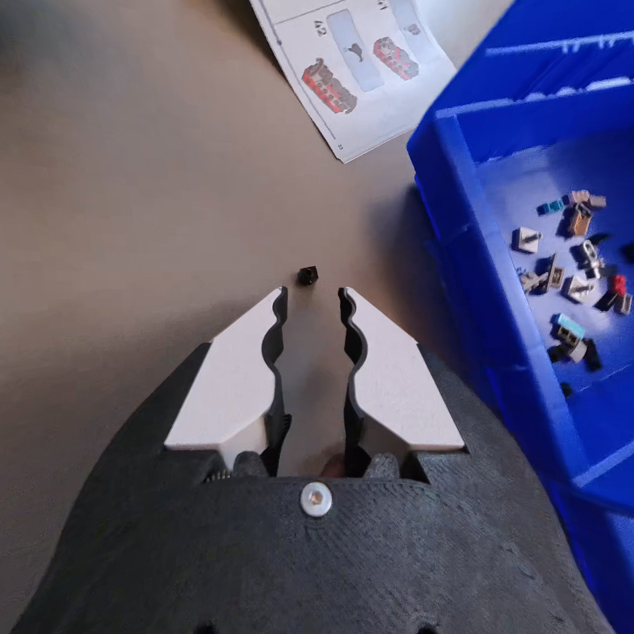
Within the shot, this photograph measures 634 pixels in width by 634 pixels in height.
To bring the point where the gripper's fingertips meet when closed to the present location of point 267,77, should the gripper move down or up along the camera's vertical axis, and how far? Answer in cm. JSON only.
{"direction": "up", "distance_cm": 14.7}

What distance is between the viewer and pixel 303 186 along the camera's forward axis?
17.7 centimetres

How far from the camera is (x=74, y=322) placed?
144 mm

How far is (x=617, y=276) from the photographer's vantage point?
0.680 feet

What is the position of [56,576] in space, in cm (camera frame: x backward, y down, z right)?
(-4.4, 4.3, -4.3)

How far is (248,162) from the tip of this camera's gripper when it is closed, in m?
0.097

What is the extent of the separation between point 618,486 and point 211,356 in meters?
0.188

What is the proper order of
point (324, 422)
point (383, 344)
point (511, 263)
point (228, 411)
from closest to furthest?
point (228, 411) → point (383, 344) → point (511, 263) → point (324, 422)

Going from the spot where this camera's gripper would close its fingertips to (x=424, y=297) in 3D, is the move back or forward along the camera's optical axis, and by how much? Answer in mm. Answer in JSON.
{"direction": "forward", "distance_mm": 31}

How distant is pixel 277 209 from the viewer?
17.2cm

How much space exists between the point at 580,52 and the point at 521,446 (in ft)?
0.667

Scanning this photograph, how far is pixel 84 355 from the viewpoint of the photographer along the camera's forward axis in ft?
0.470

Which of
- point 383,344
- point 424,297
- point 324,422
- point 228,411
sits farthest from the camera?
point 424,297

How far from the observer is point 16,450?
0.133m

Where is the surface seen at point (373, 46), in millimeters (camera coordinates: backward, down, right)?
(-196, -199, 42)

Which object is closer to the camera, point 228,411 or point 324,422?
point 228,411

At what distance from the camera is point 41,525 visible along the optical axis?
0.433 ft

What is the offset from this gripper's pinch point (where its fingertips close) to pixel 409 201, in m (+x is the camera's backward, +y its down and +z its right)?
(-0.037, -0.067, 0.067)

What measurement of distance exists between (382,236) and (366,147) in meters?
0.065

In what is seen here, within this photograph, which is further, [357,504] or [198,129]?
[198,129]

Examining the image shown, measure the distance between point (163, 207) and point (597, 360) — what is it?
315 mm

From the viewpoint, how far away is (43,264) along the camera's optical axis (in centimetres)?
14.4

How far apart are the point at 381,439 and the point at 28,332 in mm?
184

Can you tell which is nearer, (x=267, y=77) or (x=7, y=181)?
(x=7, y=181)

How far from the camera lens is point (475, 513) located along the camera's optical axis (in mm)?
52

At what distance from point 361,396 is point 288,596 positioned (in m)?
0.044

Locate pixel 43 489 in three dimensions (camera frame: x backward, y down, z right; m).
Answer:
(-0.134, 0.087, -0.137)
